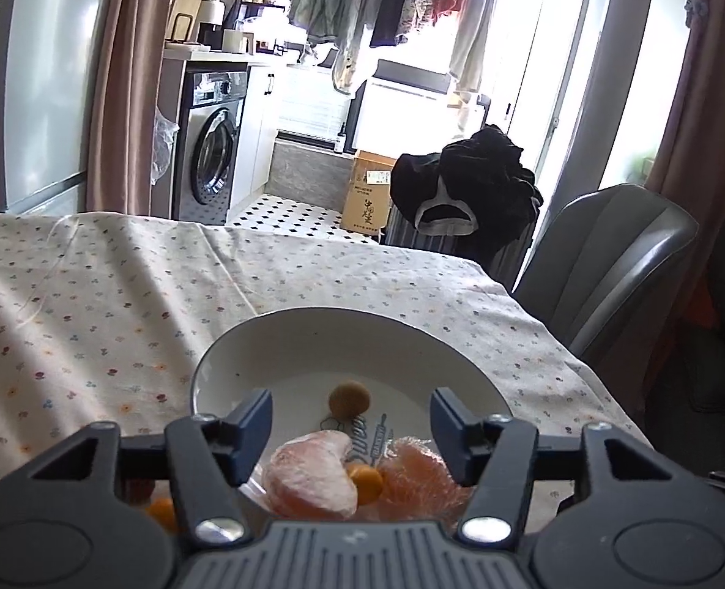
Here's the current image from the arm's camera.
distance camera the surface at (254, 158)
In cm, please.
243.7 centimetres
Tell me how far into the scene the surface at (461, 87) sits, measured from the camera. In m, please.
1.900 metres
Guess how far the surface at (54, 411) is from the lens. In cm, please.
22.4 centimetres
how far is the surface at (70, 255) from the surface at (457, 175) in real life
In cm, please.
106.4 centimetres
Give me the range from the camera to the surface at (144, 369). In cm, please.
29.7 centimetres
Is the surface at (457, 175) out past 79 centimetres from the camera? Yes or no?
yes
